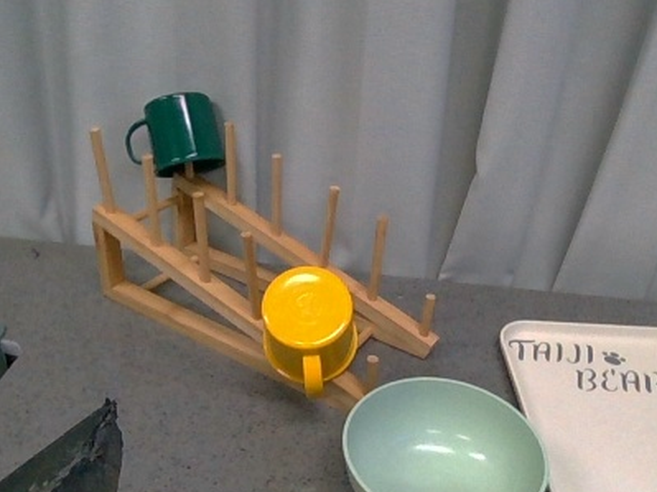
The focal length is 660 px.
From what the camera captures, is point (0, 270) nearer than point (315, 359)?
No

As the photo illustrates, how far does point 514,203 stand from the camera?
0.673m

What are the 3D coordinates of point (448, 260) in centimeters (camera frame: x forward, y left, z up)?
(71.9, -13.1, -1.7)

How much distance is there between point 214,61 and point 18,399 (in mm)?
360

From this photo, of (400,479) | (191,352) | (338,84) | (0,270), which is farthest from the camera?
(0,270)

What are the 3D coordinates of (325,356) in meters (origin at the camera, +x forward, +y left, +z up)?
(0.478, 0.002, -0.081)

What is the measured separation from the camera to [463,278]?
73.1 centimetres

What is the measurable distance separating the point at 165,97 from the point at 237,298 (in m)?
0.223

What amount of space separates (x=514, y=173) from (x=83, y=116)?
44.1 centimetres

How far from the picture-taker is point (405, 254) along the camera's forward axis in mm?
715

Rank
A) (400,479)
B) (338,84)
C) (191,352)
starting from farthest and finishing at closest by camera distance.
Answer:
(338,84) > (191,352) > (400,479)

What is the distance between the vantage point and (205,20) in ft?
2.118

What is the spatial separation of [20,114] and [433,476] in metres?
0.546

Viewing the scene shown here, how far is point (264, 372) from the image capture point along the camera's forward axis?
567mm

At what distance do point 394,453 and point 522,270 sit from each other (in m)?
0.332

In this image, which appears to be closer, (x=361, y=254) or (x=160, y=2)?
(x=160, y=2)

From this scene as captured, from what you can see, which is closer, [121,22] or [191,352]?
[191,352]

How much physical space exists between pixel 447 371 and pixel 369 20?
1.055ft

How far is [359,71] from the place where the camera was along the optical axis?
63.7cm

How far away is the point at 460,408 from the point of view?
48.1cm

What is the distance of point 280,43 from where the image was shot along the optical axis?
0.647 meters

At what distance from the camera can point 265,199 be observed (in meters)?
0.711

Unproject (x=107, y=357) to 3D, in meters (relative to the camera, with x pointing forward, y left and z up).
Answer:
(0.577, 0.196, -0.100)
